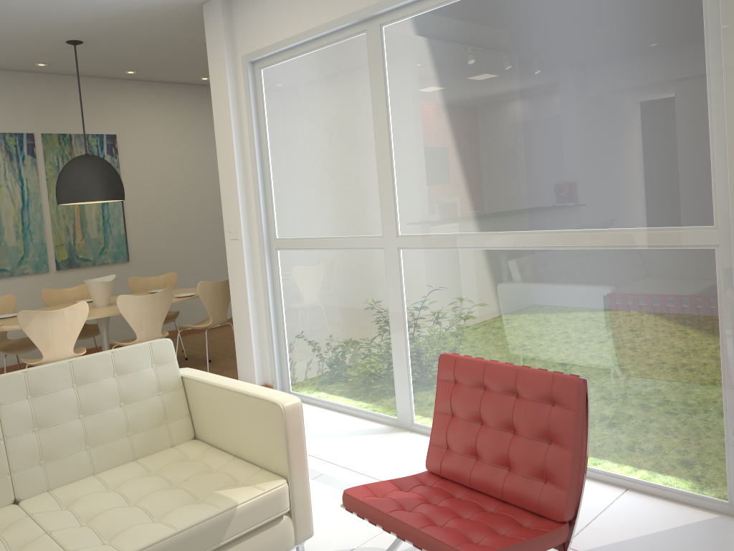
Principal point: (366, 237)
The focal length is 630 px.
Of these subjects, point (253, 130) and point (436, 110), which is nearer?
point (436, 110)

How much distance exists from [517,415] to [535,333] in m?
1.04

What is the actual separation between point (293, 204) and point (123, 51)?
294cm

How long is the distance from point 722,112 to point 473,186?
4.31 ft

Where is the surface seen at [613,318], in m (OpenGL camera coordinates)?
(1.20, -0.39, -3.09)

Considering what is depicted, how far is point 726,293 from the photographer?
8.88 ft

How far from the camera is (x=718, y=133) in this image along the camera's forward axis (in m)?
2.67

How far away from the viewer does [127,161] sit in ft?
24.9

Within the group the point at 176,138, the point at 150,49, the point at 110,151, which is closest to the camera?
the point at 150,49

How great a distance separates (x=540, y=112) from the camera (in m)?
3.25

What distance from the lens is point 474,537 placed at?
2094 millimetres

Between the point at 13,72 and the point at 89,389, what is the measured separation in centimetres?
528

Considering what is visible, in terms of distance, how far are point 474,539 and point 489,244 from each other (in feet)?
5.81

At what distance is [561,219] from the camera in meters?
3.23

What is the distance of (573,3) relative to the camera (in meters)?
3.07

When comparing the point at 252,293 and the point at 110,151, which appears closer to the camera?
the point at 252,293

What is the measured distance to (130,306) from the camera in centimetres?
533

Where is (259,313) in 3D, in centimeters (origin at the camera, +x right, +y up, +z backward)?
(-87, -61, -512)

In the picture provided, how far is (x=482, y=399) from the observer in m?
2.57

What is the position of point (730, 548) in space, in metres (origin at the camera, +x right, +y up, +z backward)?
(1.46, -1.24, -2.55)

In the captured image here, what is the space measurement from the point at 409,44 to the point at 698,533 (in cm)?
290

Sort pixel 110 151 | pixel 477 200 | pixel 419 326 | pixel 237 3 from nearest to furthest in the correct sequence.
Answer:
pixel 477 200 → pixel 419 326 → pixel 237 3 → pixel 110 151
